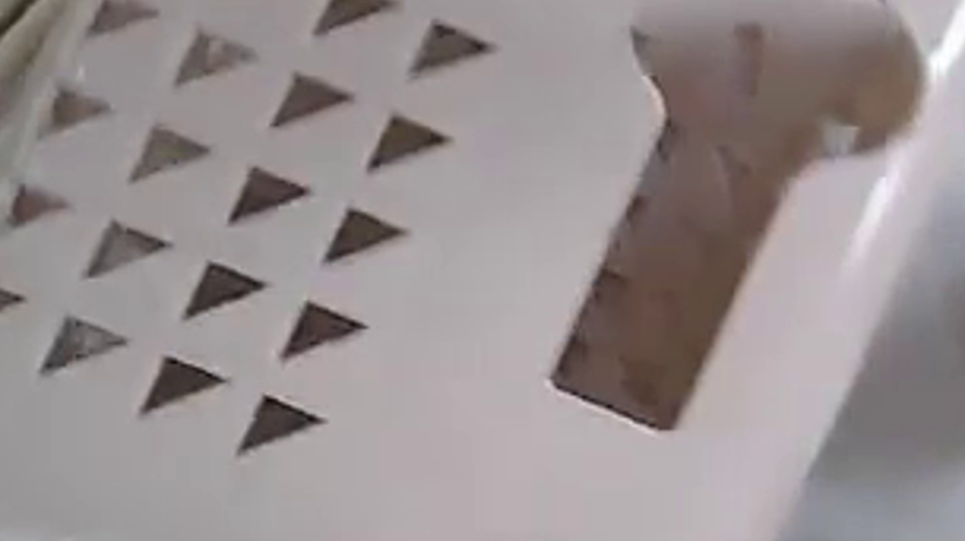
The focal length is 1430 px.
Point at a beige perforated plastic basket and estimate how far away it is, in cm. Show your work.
Location: (495, 96)
Edge pixels: (70, 15), (852, 368)
Span in the image = √((852 - 70)² + (368 - 15)²) = 858 px
Physical span ≈ 13.3 cm
Depth = focal length · physical span / span in the image = 1430 · 13.3 / 858 = 22.2 cm
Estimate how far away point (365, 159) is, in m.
0.221
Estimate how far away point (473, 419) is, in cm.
21.8
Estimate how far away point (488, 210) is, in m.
0.220
